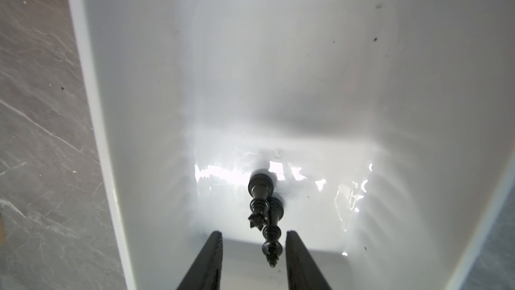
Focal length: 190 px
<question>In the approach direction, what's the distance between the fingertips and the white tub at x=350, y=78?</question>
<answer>6.3 centimeters.</answer>
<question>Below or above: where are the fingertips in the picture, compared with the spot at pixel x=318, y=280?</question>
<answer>Above.</answer>
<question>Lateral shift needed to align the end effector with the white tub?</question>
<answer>Right 6.5 centimeters.</answer>
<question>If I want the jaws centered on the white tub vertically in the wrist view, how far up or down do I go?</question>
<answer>Up 5.9 centimeters.</answer>
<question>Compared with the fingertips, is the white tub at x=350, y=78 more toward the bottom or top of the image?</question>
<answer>Top.</answer>
